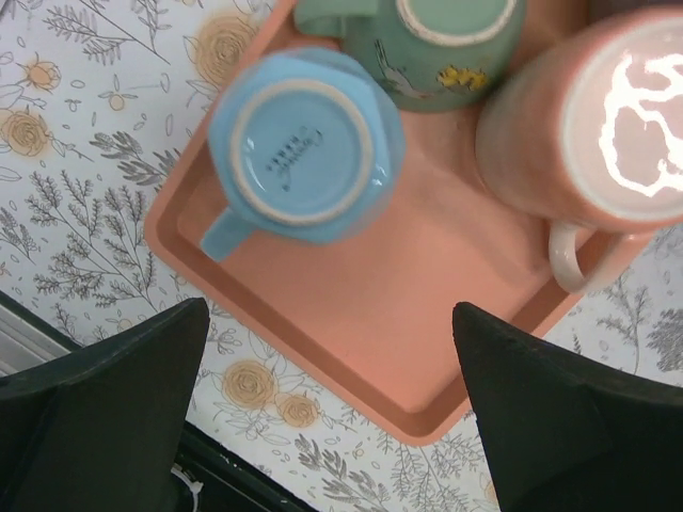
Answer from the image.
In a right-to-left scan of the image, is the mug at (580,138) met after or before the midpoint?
before
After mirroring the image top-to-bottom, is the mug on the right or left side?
right
